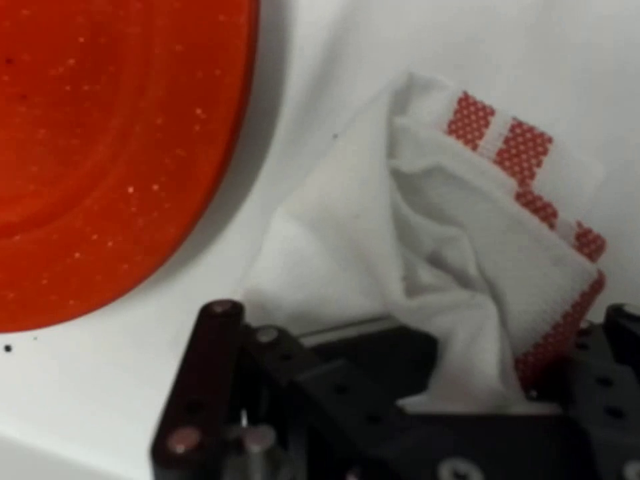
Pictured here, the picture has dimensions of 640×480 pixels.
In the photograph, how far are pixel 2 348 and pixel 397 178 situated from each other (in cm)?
20.6

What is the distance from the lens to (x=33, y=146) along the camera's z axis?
0.183 meters

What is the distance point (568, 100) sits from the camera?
156 millimetres

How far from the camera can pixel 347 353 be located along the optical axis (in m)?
0.118

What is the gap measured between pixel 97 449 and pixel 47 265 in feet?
0.364

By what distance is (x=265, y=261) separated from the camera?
0.454 feet

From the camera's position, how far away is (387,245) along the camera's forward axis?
129mm

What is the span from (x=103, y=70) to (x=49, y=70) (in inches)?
0.82

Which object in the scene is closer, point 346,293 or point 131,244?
point 346,293

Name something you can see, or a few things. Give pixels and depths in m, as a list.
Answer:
- white cloth (339, 267): 0.132 m
- plate (59, 174): 0.184 m

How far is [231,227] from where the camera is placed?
0.622 feet

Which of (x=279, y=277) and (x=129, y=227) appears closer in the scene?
(x=279, y=277)

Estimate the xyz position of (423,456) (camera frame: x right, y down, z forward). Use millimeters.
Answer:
(16, 33, 75)

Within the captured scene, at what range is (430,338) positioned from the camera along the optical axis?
0.124 m

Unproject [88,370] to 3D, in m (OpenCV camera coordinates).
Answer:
(-0.106, 0.060, 0.226)

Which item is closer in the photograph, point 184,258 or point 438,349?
point 438,349

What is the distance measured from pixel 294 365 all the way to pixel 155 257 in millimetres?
84

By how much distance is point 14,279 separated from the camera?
0.624ft
